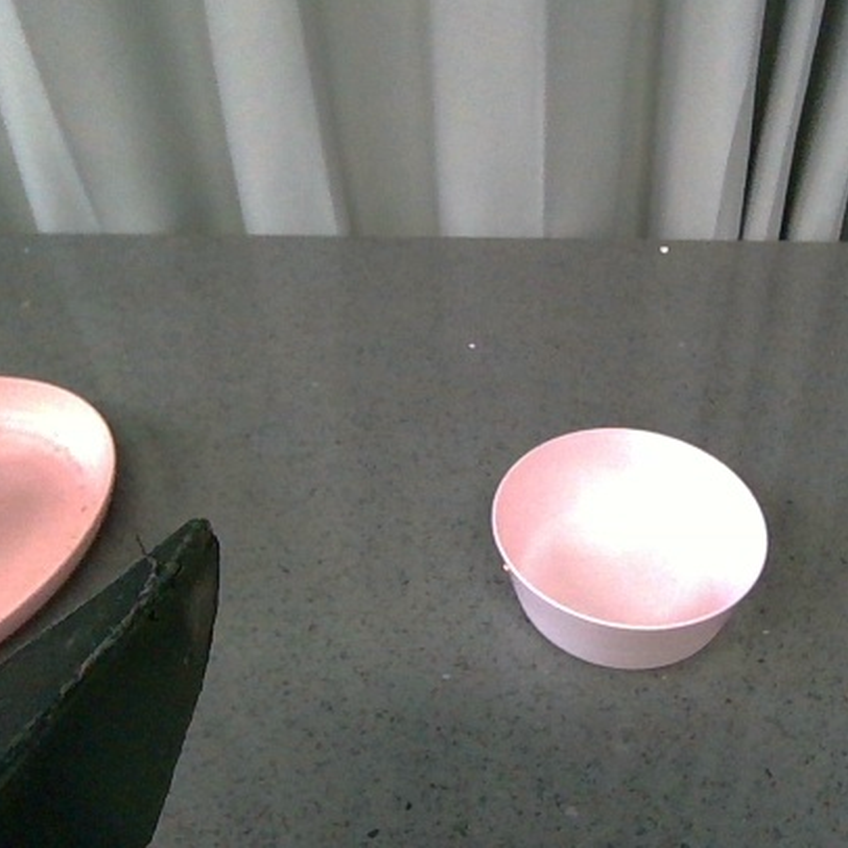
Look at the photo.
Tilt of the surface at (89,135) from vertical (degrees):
4°
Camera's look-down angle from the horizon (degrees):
38°
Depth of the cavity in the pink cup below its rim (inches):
1.6 inches
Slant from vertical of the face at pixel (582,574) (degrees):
84°
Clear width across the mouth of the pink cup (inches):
4.6 inches
